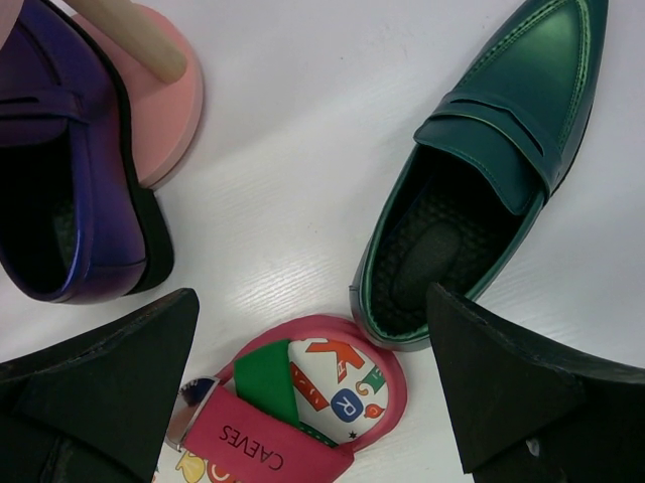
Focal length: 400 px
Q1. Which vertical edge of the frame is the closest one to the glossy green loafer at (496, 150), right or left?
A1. right

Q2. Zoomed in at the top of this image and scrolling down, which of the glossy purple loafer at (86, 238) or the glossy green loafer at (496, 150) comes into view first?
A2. the glossy green loafer

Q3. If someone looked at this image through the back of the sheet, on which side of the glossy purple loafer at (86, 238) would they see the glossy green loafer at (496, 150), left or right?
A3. left

